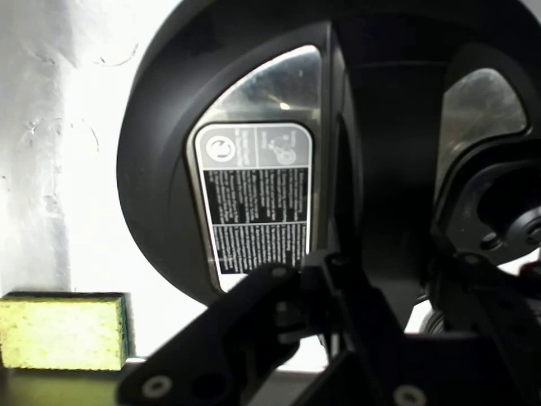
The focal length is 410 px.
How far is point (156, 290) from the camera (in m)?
0.411
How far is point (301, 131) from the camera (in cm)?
16.1
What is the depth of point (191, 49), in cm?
14.3
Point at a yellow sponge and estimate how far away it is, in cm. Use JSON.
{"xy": [62, 331], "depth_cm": 39.9}
